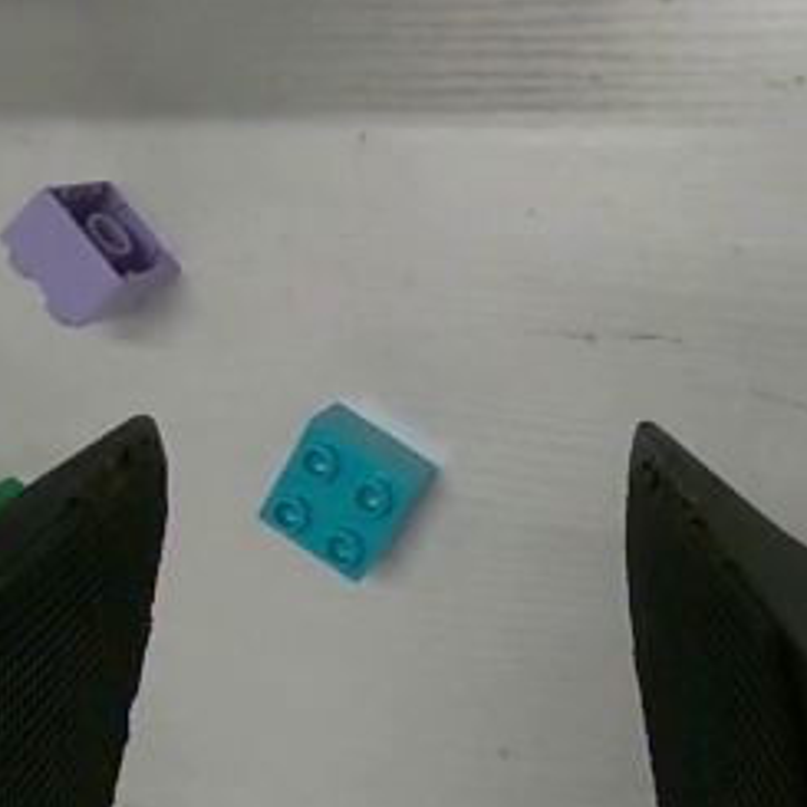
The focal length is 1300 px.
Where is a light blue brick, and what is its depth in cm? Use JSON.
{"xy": [347, 499], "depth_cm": 32.5}
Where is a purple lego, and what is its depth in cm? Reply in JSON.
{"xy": [83, 245], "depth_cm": 32.1}
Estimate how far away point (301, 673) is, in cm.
35.7
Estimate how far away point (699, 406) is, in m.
0.317
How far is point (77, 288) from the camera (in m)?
0.323
